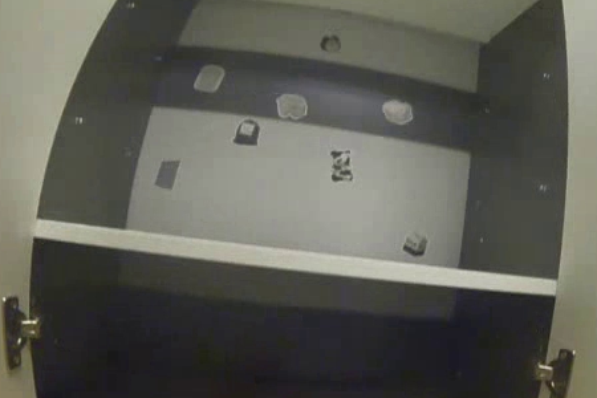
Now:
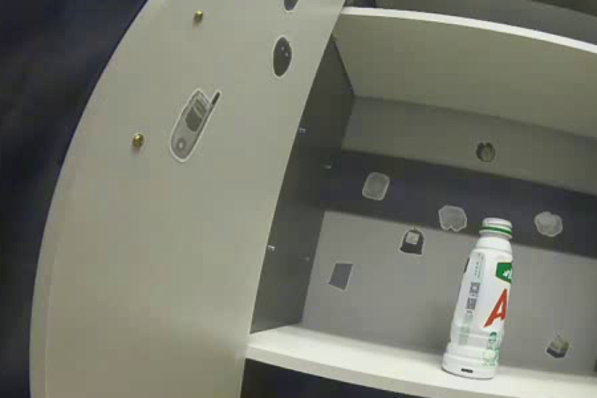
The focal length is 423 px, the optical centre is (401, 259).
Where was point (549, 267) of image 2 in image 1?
[400, 157]
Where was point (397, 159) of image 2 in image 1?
[235, 52]
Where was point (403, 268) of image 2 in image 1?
[237, 162]
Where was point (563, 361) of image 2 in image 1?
[422, 258]
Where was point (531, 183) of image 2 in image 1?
[379, 73]
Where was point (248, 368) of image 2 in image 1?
[38, 250]
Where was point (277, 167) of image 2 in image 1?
[97, 21]
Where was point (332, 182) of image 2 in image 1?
[163, 77]
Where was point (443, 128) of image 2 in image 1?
[287, 21]
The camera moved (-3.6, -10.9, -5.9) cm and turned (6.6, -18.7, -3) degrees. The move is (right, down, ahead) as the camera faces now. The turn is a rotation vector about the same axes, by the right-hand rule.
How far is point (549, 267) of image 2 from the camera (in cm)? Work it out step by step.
In image 1: (400, 157)
Lens distortion: too large to triangulate
Estimated depth ≈ 65.9 cm
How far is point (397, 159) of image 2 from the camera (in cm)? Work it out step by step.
In image 1: (235, 52)
Lens distortion: too large to triangulate
Estimated depth ≈ 68.4 cm
